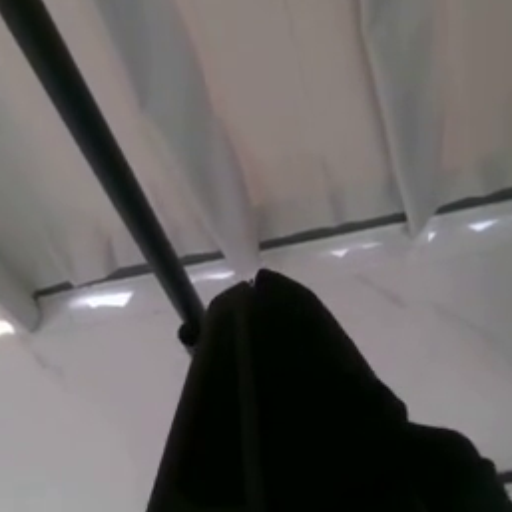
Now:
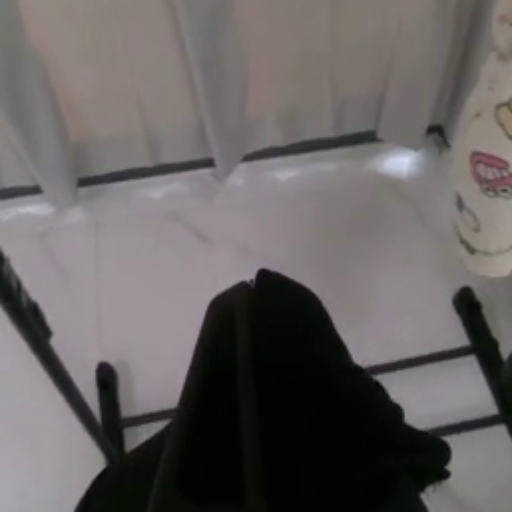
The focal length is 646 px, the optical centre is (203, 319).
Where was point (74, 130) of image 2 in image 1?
[256, 194]
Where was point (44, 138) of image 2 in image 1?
[228, 206]
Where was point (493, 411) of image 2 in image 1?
out of view
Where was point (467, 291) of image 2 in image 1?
out of view
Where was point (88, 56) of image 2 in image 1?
[273, 122]
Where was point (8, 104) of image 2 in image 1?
[194, 177]
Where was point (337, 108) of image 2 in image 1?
out of view
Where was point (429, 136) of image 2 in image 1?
out of view
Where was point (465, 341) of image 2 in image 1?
out of view
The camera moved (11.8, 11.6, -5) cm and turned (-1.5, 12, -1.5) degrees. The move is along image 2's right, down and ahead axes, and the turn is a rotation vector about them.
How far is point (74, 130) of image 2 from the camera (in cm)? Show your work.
In image 1: (256, 194)
Lens distortion: small
Without the rotation = (256, 194) rotated by (1.5, -12, 1.5) degrees = (124, 175)
Disparity in x = 124 - 74 = 50 px
Pixels from centre = 124 - 203 = -79 px
Depth = (focal length · move right - pixels from centre · move ahead) / disparity = (646 · 11.8 - (-79) · (-5)) / 50 = (7622.8 - 395) / 50 = 7227.8 / 50 = 144.6 cm
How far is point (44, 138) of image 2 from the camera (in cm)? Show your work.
In image 1: (228, 206)
Lens distortion: small
Without the rotation = (228, 206) rotated by (1.5, -12, 1.5) degrees = (95, 186)
Disparity in x = 95 - 44 = 51 px
Pixels from centre = 95 - 203 = -108 px
Depth = (focal length · move right - pixels from centre · move ahead) / disparity = (646 · 11.8 - (-108) · (-5)) / 51 = (7622.8 - 540) / 51 = 7082.8 / 51 = 138.9 cm
